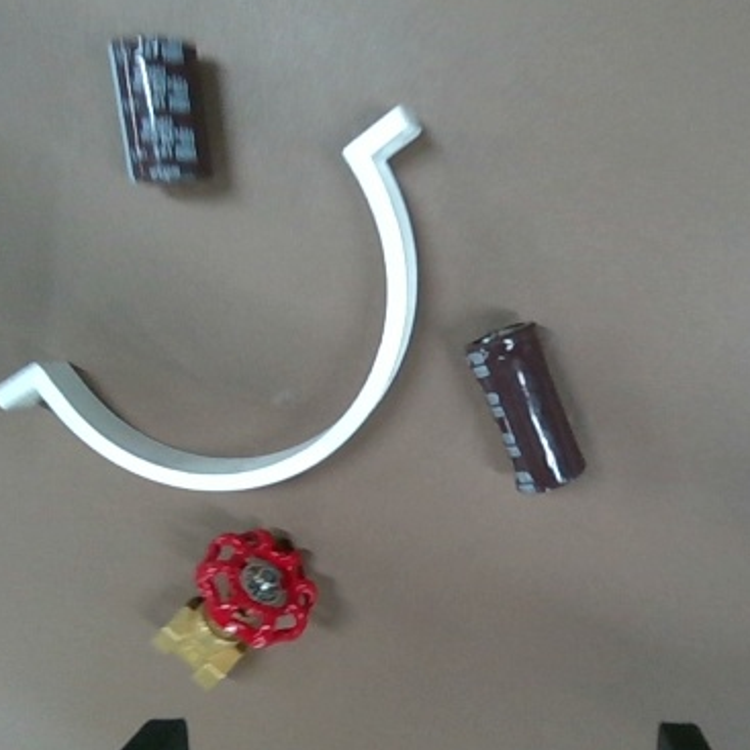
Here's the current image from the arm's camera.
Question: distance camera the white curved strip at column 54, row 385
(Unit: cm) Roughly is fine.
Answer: 31 cm

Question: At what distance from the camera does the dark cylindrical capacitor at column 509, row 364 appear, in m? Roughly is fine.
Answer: 0.30 m

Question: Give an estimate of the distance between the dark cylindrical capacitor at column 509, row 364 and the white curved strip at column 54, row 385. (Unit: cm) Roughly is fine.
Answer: 18 cm

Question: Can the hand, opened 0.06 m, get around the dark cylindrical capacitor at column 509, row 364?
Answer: yes

